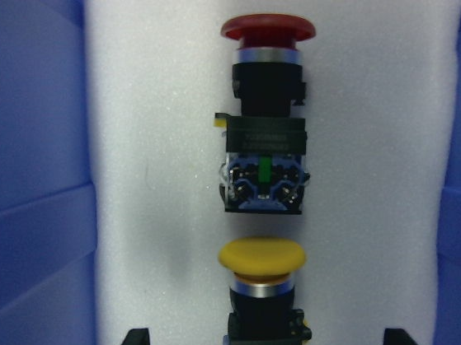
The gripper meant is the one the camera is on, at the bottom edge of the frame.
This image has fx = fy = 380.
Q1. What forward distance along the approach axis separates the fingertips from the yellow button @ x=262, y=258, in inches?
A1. 0.3 inches

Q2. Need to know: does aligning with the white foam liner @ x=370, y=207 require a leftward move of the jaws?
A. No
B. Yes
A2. A. No

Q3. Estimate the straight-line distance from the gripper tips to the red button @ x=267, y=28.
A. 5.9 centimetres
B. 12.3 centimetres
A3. B. 12.3 centimetres

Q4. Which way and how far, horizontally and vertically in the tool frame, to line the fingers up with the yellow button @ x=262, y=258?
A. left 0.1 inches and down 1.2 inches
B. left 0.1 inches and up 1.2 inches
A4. B. left 0.1 inches and up 1.2 inches

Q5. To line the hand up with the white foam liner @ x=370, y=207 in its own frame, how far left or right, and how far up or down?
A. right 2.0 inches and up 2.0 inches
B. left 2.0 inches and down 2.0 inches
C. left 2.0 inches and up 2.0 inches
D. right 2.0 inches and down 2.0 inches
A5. A. right 2.0 inches and up 2.0 inches

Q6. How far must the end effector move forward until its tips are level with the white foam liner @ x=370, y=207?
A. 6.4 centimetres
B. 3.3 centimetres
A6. B. 3.3 centimetres

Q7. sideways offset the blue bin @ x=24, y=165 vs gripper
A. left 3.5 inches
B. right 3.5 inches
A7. A. left 3.5 inches

